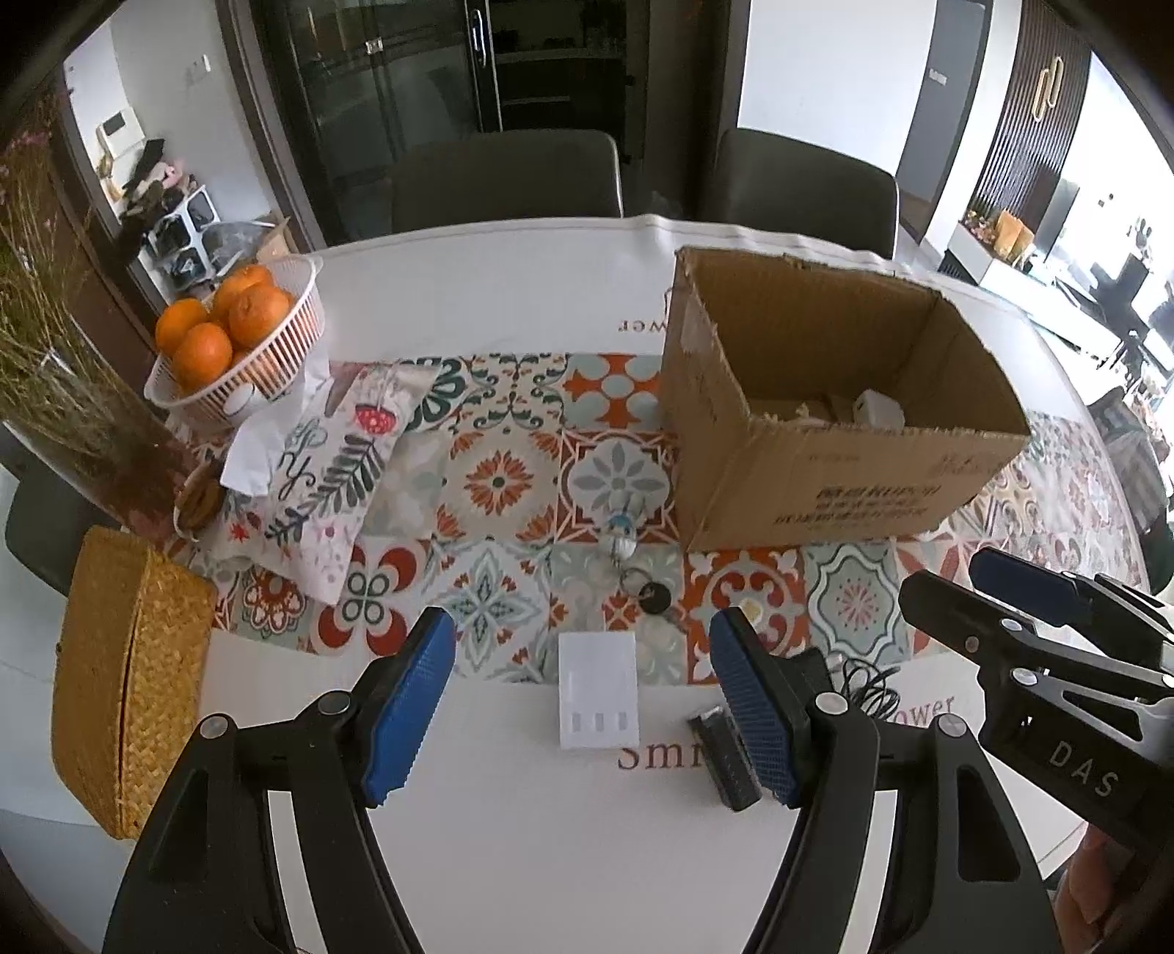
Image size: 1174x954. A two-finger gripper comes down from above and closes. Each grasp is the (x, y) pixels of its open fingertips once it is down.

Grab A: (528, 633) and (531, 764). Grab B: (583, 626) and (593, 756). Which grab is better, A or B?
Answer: B

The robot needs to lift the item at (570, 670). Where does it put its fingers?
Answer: [[544, 691], [652, 688]]

